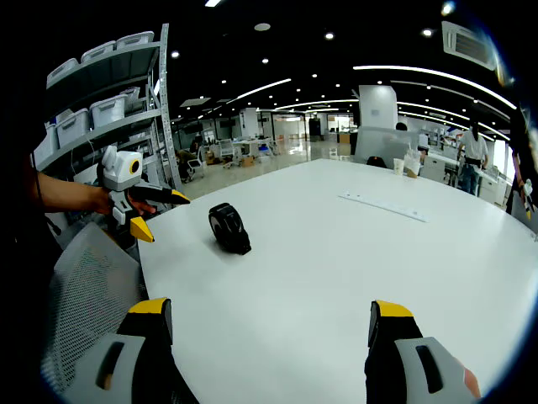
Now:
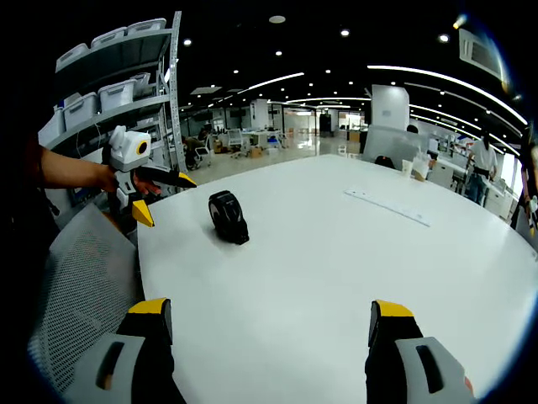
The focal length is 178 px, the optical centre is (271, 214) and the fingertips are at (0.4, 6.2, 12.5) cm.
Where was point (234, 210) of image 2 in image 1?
[235, 222]
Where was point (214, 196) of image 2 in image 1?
[214, 209]
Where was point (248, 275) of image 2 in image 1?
[252, 283]
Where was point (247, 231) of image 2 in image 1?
[249, 241]
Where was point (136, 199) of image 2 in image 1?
[133, 216]
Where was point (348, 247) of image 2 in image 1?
[347, 249]
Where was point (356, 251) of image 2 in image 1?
[354, 252]
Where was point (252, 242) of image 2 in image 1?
[254, 251]
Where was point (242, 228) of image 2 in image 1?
[244, 238]
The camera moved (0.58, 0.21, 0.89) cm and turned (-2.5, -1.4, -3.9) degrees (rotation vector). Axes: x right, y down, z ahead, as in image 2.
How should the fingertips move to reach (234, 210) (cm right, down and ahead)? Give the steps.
Match in image 1: (235, 222)
Lens distortion: small
With the camera's turn undone = (235, 222) rotated by (2.5, 1.4, 3.9) degrees = (239, 212)
Shift in x = 239 - 234 = 5 px, too small to triangulate
Depth by eye ≈ 31.8 cm
Right of the camera ≈ -6.8 cm
Down from the camera ≈ -0.6 cm
Offset = (right, down, depth) - fingertips = (-6.8, -0.6, 31.8) - (0.4, 6.2, 12.5) = (-7.2, -6.8, 19.3) cm
Between the fingers? no
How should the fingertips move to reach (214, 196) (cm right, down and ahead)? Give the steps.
Match in image 1: (214, 209)
Lens distortion: small
With the camera's turn undone = (214, 209) rotated by (2.5, 1.4, 3.9) degrees = (219, 198)
Shift in x = 219 - 214 = 5 px, too small to triangulate
Depth by eye ≈ 33.6 cm
Right of the camera ≈ -11.1 cm
Down from the camera ≈ -3.5 cm
Offset = (right, down, depth) - fingertips = (-11.1, -3.5, 33.6) - (0.4, 6.2, 12.5) = (-11.5, -9.7, 21.1) cm
Between the fingers? no
